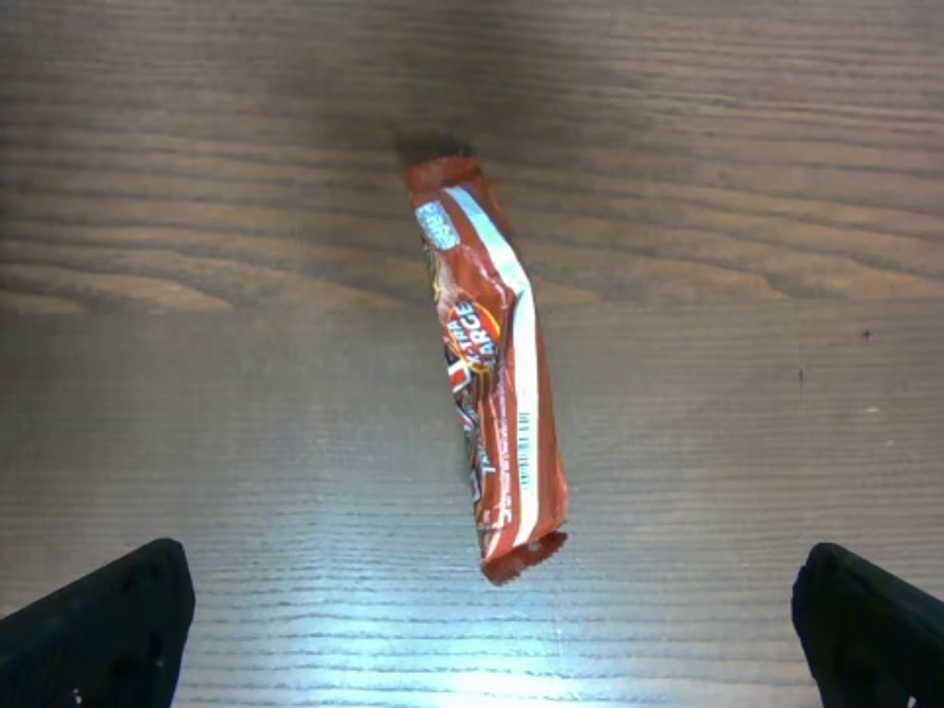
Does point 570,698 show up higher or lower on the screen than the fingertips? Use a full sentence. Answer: In the image, point 570,698 appears lower than the fingertips.
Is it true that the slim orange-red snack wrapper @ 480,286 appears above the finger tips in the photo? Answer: Yes.
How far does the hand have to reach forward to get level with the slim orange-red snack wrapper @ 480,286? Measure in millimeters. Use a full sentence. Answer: Along the tool axis, the slim orange-red snack wrapper @ 480,286 sits beyond the tool tip by 171mm.
